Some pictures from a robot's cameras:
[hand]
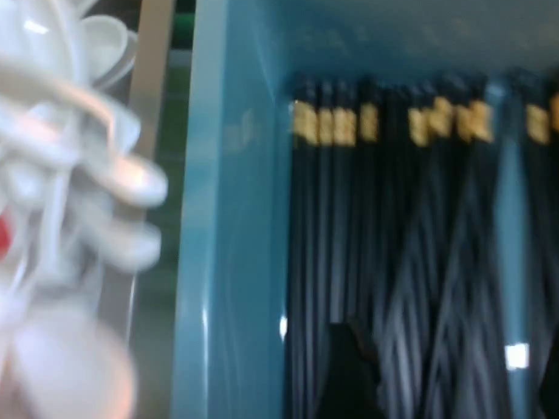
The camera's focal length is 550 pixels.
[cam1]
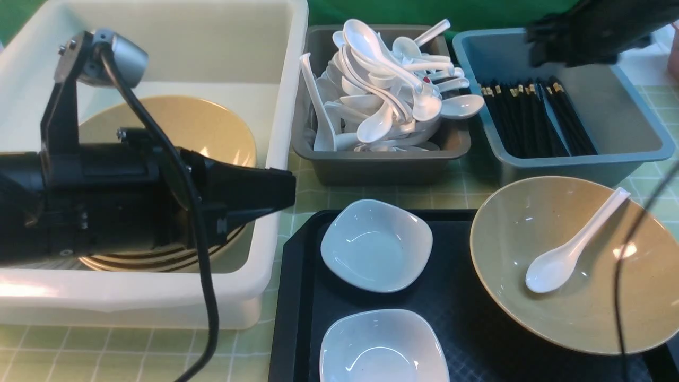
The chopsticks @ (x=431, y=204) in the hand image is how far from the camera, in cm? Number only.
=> 29
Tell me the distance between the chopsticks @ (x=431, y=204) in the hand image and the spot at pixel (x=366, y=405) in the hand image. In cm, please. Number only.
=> 22
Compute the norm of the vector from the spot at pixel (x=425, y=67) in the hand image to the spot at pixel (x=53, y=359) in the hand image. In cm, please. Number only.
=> 24
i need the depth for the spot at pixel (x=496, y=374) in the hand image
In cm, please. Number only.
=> 26
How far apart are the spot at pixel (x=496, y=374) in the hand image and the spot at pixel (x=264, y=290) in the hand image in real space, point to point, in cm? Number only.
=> 12
